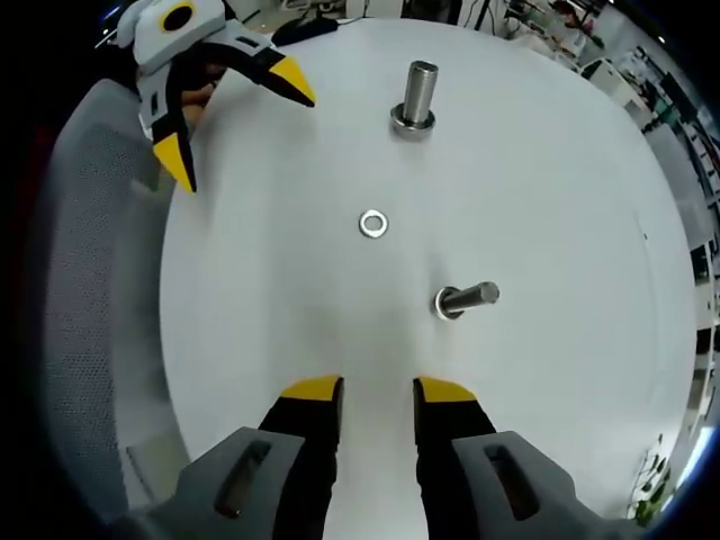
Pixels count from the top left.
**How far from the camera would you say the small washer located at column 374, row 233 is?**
15.1 centimeters.

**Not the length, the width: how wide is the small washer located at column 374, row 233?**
1.8 centimeters.

